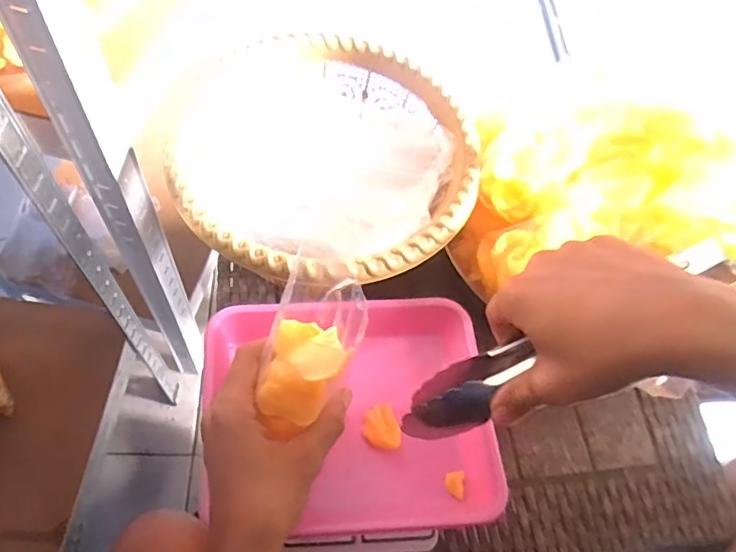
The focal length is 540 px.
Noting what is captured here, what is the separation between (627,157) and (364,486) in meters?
0.359

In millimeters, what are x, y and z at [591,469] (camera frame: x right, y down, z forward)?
(194, 170, 492)

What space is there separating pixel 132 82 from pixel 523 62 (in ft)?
4.160

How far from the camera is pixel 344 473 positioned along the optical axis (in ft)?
1.441

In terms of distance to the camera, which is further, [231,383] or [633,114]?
[633,114]

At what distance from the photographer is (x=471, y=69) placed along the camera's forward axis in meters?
1.521

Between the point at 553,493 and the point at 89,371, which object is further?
the point at 89,371

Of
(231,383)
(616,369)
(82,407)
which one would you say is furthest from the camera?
(82,407)

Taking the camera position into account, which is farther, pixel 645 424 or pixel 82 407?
pixel 82 407

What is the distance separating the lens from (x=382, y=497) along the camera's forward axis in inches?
17.10

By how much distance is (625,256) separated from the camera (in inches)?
11.69

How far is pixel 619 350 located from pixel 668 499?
307 millimetres

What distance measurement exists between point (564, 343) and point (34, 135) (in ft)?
1.443

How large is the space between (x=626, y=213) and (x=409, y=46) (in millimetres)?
1171

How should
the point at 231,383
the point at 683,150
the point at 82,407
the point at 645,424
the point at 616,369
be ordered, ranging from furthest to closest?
the point at 82,407 > the point at 645,424 > the point at 683,150 > the point at 231,383 > the point at 616,369

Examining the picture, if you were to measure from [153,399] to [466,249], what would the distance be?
2.151 feet

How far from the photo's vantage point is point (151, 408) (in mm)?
873

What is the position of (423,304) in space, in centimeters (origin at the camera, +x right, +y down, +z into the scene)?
(4.8, 2.5, 48.3)

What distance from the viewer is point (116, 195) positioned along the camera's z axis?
477 millimetres

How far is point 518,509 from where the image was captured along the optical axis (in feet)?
1.540

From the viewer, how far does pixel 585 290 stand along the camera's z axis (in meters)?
0.285

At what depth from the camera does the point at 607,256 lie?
301mm

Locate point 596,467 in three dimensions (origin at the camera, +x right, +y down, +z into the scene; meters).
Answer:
(0.200, 0.169, 0.496)
